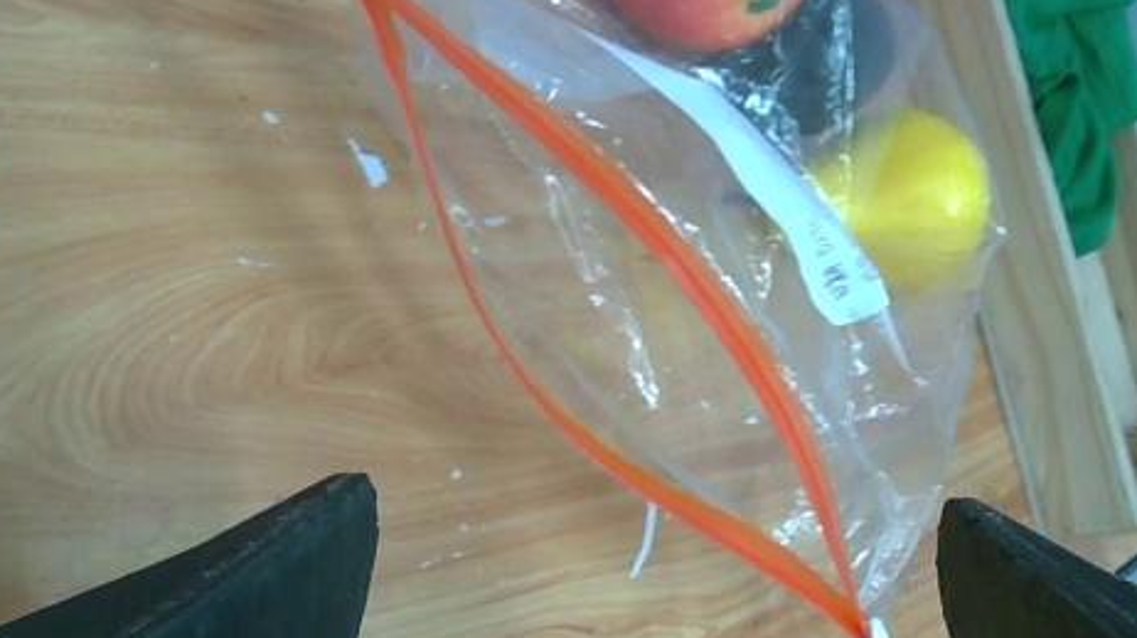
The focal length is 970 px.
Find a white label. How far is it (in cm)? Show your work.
Position in the image: (842, 279)
Opposite edges: (664, 65), (873, 317)
Apparent span = sqrt((873 - 664)^2 + (317 - 65)^2) = 327 px
Actual span: about 8.8 cm
Depth = focal length * actual span / apparent span = 970 * 8.8 / 327 = 26.1 cm
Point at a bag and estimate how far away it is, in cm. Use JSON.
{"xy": [710, 193], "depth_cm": 22.8}
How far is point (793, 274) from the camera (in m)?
0.245
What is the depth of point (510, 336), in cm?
28.4
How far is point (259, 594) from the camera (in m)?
0.107
